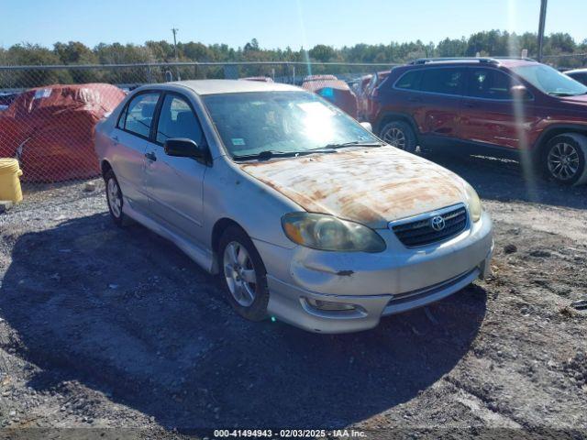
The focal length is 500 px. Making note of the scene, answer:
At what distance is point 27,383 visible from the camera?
10.4 feet

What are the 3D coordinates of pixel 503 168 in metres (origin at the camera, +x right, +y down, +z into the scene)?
(3.68, -0.91, 8.72)

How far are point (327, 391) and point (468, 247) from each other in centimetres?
137

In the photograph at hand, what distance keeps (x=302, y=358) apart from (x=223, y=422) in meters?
0.73

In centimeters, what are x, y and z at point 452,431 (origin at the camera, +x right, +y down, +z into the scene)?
(84, 111, 262)

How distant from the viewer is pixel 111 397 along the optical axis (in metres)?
3.01

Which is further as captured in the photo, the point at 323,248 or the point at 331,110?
the point at 331,110

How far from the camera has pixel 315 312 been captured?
315 cm

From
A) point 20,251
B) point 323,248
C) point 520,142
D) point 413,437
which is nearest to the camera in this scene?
point 413,437

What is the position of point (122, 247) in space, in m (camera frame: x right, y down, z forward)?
(-1.86, 0.29, 5.43)

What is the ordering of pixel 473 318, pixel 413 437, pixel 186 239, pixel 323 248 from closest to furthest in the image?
pixel 413 437 → pixel 323 248 → pixel 473 318 → pixel 186 239

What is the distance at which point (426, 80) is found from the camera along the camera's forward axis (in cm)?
903

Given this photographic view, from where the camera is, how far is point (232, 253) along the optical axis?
3715 millimetres

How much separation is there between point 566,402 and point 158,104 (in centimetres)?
424

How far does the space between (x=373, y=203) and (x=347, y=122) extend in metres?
1.85

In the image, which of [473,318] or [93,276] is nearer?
[473,318]

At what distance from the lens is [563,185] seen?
289 inches

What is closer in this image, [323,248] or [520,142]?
[323,248]

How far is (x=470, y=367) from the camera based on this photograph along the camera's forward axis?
313cm

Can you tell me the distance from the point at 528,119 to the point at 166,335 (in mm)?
6449

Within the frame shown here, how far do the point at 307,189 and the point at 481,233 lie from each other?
1.30 meters

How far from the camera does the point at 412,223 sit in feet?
10.6

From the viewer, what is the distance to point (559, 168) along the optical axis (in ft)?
24.2
